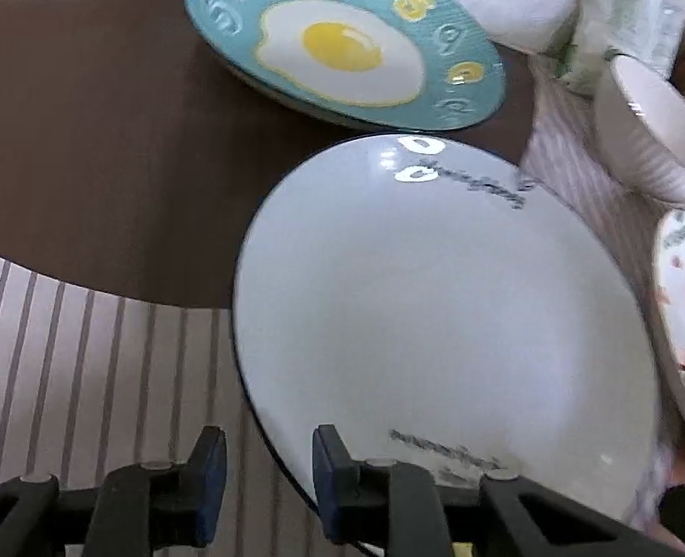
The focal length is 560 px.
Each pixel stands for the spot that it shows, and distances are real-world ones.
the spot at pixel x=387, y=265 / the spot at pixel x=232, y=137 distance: 4.1 in.
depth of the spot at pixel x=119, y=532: 2.8 in.
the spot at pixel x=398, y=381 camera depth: 7.9 in.
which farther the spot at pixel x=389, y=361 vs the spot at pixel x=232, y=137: The spot at pixel x=232, y=137.
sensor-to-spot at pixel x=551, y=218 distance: 9.9 in.
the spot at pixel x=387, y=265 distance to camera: 8.8 in.
